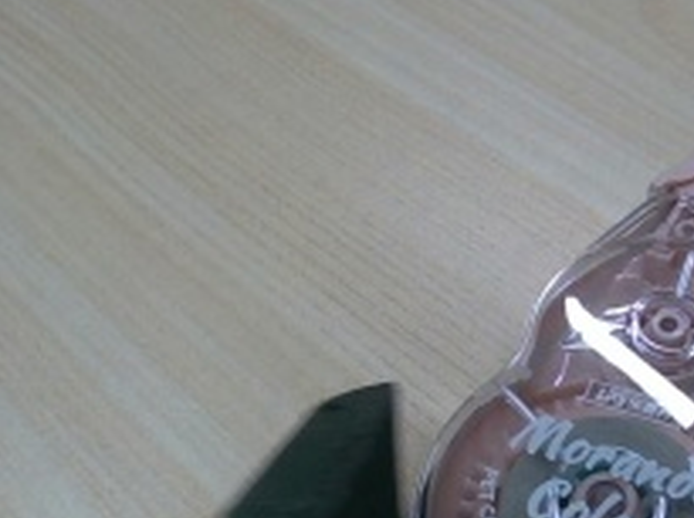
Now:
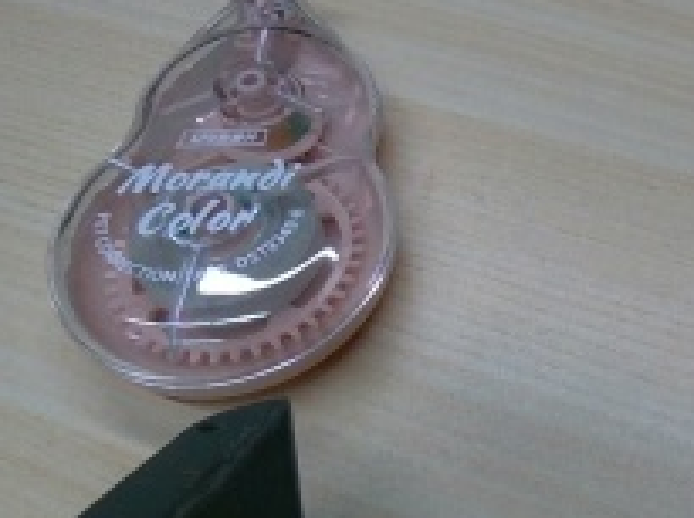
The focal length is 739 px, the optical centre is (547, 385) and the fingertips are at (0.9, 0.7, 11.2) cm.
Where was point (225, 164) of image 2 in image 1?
[632, 445]
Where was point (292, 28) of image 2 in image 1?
out of view
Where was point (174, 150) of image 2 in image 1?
[576, 403]
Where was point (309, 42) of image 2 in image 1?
out of view
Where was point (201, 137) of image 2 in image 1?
[609, 395]
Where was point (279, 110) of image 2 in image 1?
out of view
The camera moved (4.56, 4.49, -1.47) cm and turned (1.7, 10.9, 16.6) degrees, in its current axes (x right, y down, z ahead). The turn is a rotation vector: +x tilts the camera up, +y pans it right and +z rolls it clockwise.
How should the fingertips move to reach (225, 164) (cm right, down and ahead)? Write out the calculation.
In image 1: (632, 445)
Lens distortion: small
Without the rotation = (632, 445) rotated by (-1.7, -10.9, -16.6) degrees = (510, 460)
Shift in y = 460 − 164 = 296 px
Pixels from centre = 460 − 385 = 75 px
Depth = (focal length × move down − pixels from centre × move ahead) ÷ shift = (739 × 4.49 − 75 × (-1.47)) ÷ 296 = (3318.11 − (-110.25)) ÷ 296 = 3428.36 ÷ 296 = 11.6 cm
Right of the camera = (x − centre x) × depth ÷ focal length = (225 − 547) × 11.6 ÷ 739 = -5.1 cm
Down from the camera = (y − centre y) × depth ÷ focal length = (164 − 385) × 11.6 ÷ 739 = -3.5 cm
Offset = (right, down, depth) − fingertips = (-5.1, -3.5, 11.6) − (0.9, 0.7, 11.2) = (-6.0, -4.2, 0.4) cm
Would the fingertips close on that exact spot? no
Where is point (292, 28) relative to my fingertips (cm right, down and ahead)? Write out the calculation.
In image 1: out of view, so can't triangulate
Estimated depth ≈ 13.5 cm
Right of the camera = (x − centre x) × depth ÷ focal length = (292 − 547) × 13.5 ÷ 739 = -4.7 cm
Down from the camera = (y − centre y) × depth ÷ focal length = (28 − 385) × 13.5 ÷ 739 = -6.5 cm
Offset = (right, down, depth) − fingertips = (-4.7, -6.5, 13.5) − (0.9, 0.7, 11.2) = (-5.6, -7.2, 2.3) cm
Would the fingertips close on that exact spot? no
